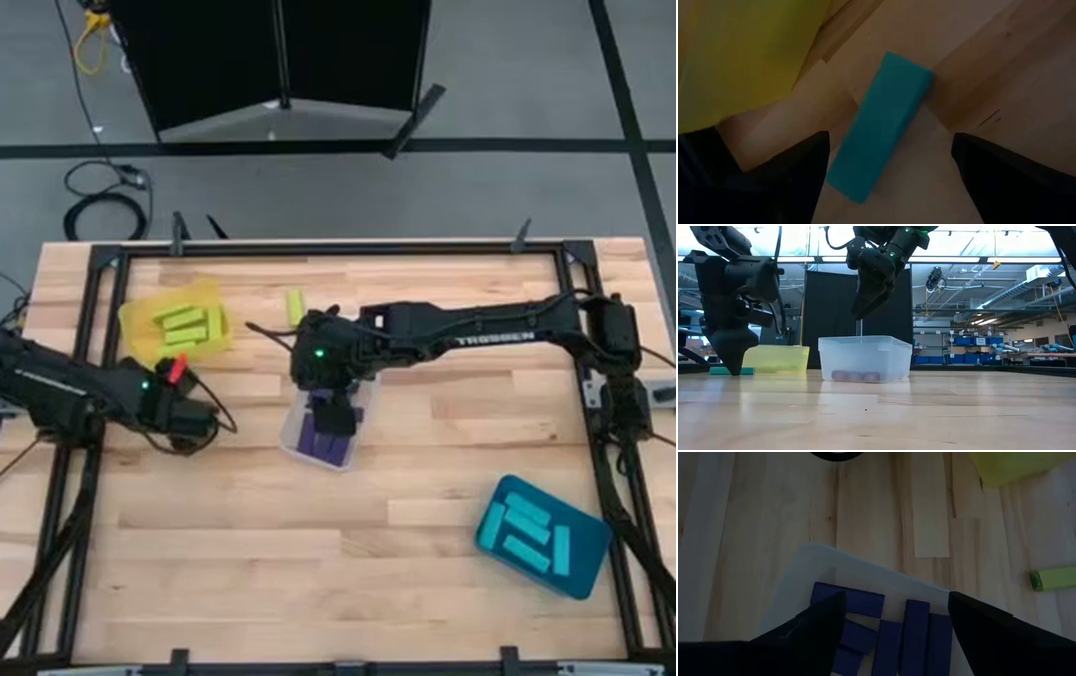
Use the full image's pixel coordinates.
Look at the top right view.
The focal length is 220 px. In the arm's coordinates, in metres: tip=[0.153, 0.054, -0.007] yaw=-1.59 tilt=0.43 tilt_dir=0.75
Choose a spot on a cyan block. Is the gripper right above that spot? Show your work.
Cyan block: at (880, 134)
Going straight down, the gripper lands at: (892, 141)
Offset right in the image ≈ -0.005 m
Offset up in the image ≈ 0.004 m
Image right, in the arm's axes = (cos(yaw), sin(yaw)) = (cos(-1.59), sin(-1.59)) = (-0.019, -1.000)
Image up, in the arm's axes = (-sin(yaw), cos(yaw)) = (1.000, -0.019)
Move = offset right × image right + offset up × image up = -0.005 × (-0.019, -1.000) + 0.004 × (1.000, -0.019) = (0.004, 0.005) m
Target = tip + move = (0.153, 0.054) + (0.004, 0.005) = (0.157, 0.059) m
Length of the move = √(0.004² + 0.005²) = 0.006 m
Lined up (within 0.02 m)? 0.006 < 0.02, so yes
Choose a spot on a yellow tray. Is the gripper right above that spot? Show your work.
Yellow tray: at (740, 45)
Going straight down, the gripper lands at: (892, 141)
Offset right in the image ≈ -0.055 m
Offset up in the image ≈ 0.043 m
Image right, in the arm's axes = (cos(yaw), sin(yaw)) = (cos(-1.59), sin(-1.59)) = (-0.019, -1.000)
Image up, in the arm's axes = (-sin(yaw), cos(yaw)) = (1.000, -0.019)
Move = offset right × image right + offset up × image up = -0.055 × (-0.019, -1.000) + 0.043 × (1.000, -0.019) = (0.044, 0.054) m
Target = tip + move = (0.153, 0.054) + (0.044, 0.054) = (0.197, 0.108) m
Length of the move = √(0.044² + 0.054²) = 0.070 m
Lined up (within 0.02 m)? 0.070 ≥ 0.02, so no
